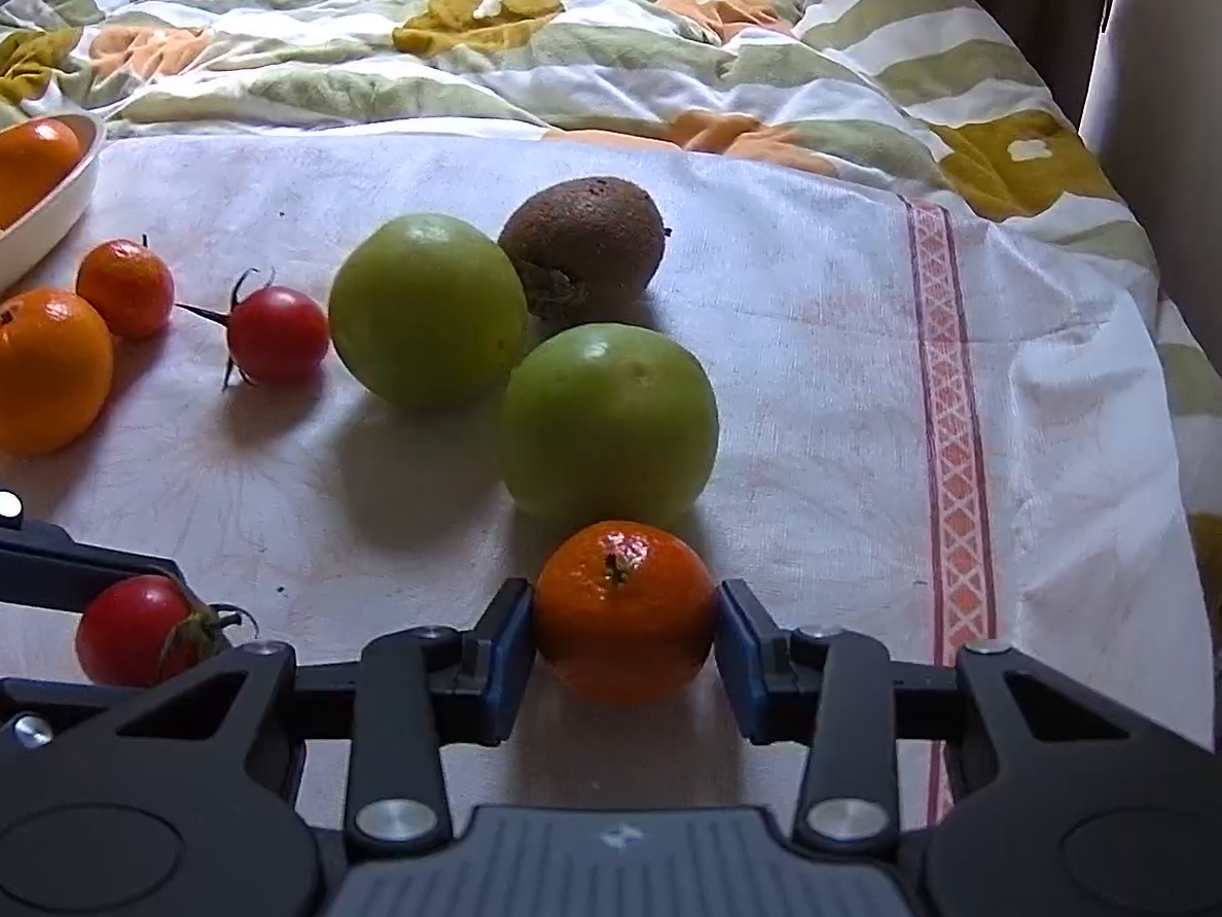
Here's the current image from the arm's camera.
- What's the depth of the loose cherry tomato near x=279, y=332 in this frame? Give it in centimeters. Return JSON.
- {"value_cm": 21.7}
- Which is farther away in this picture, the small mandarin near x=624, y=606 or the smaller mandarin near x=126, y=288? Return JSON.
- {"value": "smaller mandarin"}
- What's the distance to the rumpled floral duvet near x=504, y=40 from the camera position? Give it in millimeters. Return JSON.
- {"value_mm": 837}
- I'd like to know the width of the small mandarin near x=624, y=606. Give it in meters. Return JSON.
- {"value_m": 0.031}
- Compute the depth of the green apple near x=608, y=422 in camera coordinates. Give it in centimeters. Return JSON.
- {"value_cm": 16.4}
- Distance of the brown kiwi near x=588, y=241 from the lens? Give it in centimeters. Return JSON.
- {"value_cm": 22.2}
